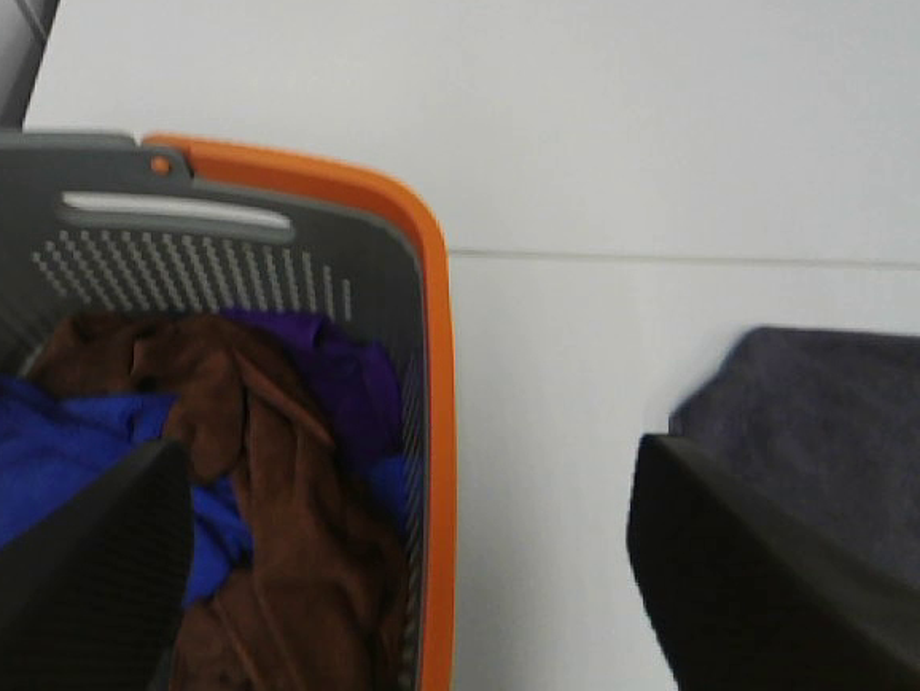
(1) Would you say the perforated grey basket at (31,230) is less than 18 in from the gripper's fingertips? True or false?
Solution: True
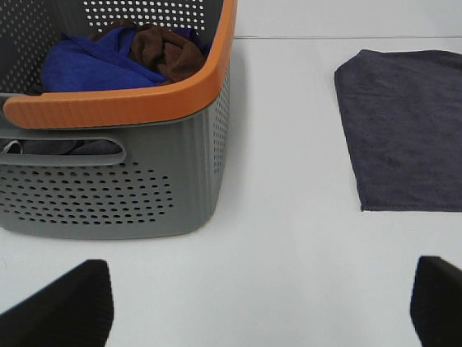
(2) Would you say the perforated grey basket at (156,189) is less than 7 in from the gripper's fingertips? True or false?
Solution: False
